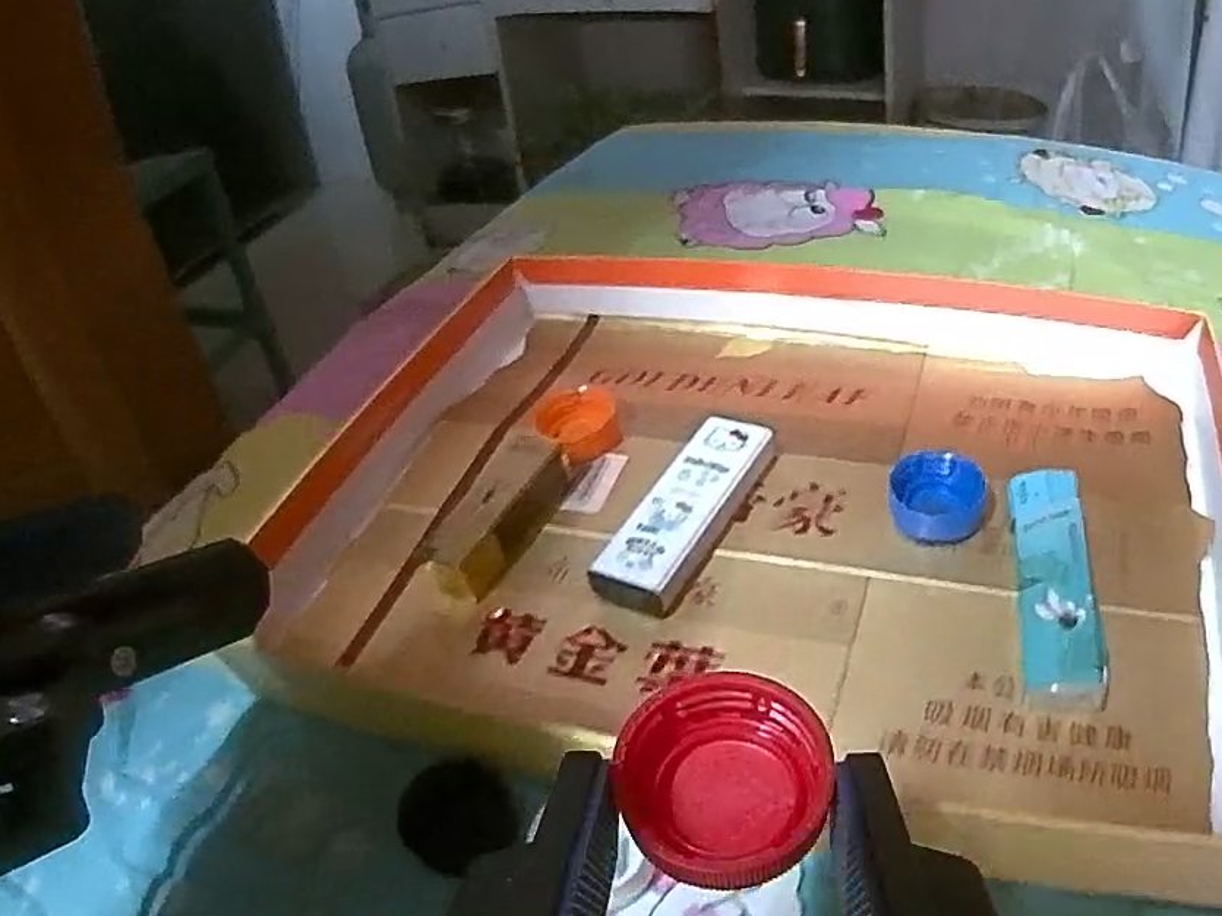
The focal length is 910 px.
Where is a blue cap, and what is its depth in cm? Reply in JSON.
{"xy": [937, 489], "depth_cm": 28.0}
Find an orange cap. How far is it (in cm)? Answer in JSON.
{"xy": [580, 423], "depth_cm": 31.6}
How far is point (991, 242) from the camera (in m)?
0.431
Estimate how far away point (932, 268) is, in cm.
41.5
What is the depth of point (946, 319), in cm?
34.6
